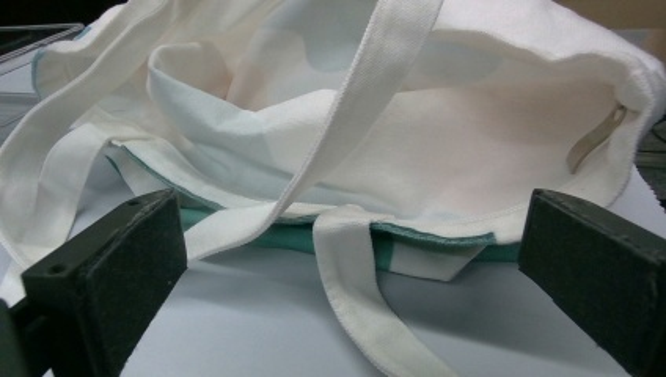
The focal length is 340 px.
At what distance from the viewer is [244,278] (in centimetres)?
17.3

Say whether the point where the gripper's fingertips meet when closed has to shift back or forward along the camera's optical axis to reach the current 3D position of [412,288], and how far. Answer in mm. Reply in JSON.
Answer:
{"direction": "forward", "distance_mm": 43}

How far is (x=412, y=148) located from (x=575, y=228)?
0.112 metres

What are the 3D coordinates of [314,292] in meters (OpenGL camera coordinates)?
(-0.008, -0.050, -0.162)

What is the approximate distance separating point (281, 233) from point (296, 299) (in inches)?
1.38

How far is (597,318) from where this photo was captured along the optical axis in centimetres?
6.9

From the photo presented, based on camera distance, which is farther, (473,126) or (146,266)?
(473,126)

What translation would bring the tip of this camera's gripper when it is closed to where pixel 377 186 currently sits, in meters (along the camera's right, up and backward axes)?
(0.015, 0.008, -0.066)

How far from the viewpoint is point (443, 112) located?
18.2 cm

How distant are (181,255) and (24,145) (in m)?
0.201

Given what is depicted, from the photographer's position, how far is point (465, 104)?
18.1cm

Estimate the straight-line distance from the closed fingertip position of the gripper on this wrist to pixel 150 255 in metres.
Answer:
0.063

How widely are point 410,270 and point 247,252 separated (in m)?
0.088

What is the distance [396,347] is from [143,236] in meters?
0.103

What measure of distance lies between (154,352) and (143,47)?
18.0cm

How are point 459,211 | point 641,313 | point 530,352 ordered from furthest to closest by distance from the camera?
point 459,211 > point 530,352 > point 641,313

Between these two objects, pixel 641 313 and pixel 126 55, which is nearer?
pixel 641 313

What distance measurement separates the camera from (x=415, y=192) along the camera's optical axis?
0.176m

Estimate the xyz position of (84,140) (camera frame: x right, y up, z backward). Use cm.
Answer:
(-15.2, 2.9, -20.8)

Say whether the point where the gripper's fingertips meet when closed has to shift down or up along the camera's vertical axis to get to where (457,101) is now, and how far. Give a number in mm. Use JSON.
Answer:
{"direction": "up", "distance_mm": 53}

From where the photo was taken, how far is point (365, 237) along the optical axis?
0.467 feet

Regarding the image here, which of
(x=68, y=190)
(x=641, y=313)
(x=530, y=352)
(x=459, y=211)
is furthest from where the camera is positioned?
(x=68, y=190)

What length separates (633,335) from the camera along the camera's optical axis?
0.062m

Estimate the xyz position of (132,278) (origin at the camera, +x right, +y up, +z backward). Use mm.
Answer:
(-40, -18, -68)

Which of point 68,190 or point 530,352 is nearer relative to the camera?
point 530,352

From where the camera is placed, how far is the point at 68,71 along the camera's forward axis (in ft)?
0.689

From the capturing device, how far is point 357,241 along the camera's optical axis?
0.142 m
